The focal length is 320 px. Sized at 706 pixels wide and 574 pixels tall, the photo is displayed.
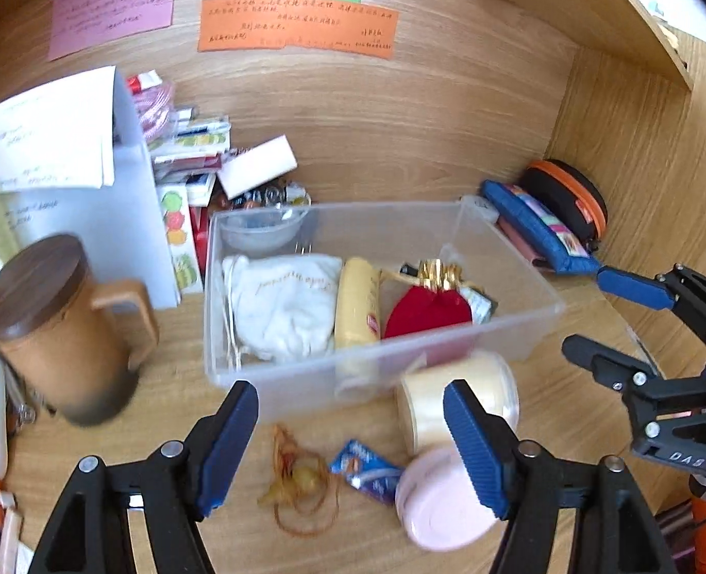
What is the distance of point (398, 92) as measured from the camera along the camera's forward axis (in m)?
0.324

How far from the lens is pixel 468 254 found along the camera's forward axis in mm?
326

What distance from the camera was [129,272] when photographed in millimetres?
225

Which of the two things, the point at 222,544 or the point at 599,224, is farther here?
the point at 599,224

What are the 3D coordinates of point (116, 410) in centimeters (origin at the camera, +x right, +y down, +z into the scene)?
(-17.2, 8.7, 16.9)

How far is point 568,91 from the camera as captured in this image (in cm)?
35.3

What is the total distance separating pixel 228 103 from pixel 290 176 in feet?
0.382

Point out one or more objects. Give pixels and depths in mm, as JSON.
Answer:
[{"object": "gold bow", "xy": [433, 276], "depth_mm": 239}, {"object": "yellow tube", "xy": [357, 306], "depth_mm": 228}, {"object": "white cloth pouch", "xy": [285, 300], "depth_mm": 221}, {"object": "pink round case", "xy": [440, 512], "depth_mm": 124}, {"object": "blue pouch", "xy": [538, 228], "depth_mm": 362}, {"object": "blue sachet", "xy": [363, 465], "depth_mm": 175}]

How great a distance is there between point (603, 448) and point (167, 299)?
1.404ft

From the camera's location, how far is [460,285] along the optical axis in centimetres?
25.3

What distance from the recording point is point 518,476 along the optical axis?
61mm

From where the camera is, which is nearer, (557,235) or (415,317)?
(415,317)

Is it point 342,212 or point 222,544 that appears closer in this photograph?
point 222,544

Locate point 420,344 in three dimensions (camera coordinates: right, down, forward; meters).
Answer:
(0.038, 0.032, 0.172)

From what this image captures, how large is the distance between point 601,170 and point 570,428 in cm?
37.6

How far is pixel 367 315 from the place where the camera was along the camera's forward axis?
0.228 meters

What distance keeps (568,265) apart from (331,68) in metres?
0.359

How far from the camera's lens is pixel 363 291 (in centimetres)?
23.9
